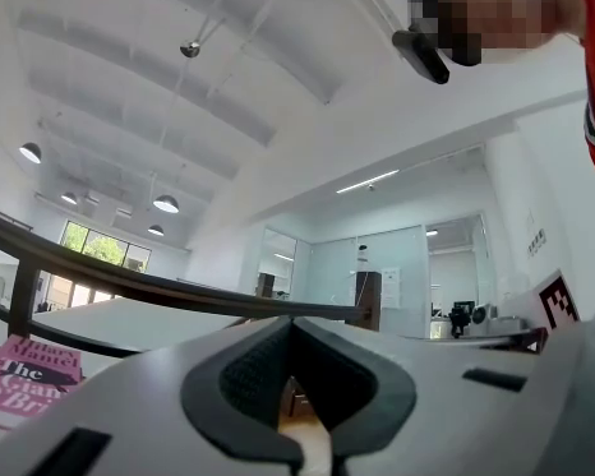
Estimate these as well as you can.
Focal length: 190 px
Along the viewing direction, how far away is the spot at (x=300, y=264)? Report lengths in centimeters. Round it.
~469 centimeters

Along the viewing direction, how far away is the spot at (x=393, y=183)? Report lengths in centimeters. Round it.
~362 centimeters

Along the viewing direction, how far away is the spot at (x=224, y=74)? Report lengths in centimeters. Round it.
~226 centimeters

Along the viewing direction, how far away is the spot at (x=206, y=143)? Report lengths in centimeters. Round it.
~368 centimeters

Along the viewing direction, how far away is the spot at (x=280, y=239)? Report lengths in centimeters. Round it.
~454 centimeters

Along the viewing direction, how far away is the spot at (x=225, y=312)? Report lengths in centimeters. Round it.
~61 centimeters

